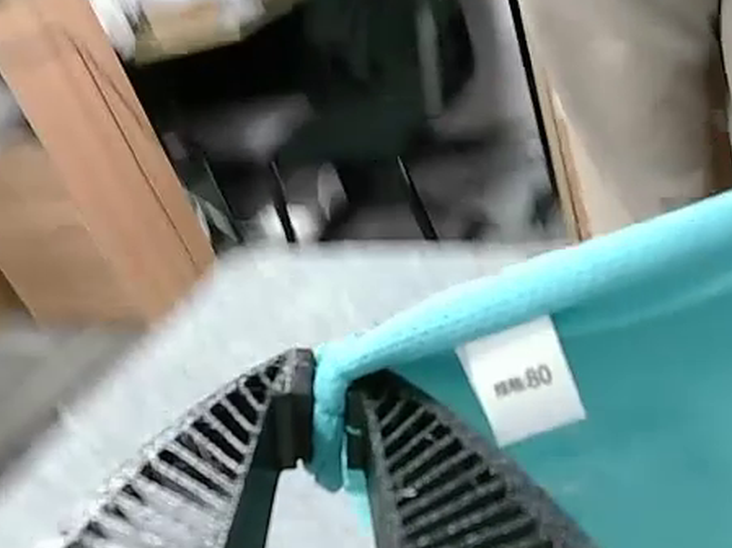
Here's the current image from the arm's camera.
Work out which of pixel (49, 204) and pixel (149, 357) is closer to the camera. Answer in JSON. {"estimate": "pixel (149, 357)"}
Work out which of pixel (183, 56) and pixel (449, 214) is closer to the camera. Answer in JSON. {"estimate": "pixel (449, 214)"}
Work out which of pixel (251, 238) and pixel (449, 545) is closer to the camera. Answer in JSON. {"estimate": "pixel (449, 545)"}
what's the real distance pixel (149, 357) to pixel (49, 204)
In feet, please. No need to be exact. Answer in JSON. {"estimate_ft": 5}
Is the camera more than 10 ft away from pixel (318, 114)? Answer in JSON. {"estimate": false}
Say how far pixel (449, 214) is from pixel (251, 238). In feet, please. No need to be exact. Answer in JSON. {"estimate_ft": 2}
